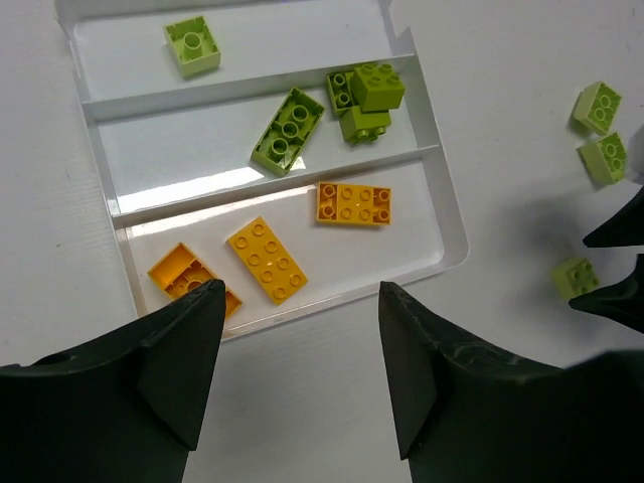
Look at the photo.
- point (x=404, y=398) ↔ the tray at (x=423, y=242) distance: 10 inches
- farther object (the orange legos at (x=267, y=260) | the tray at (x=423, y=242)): the tray
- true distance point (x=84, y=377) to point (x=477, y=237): 15 inches
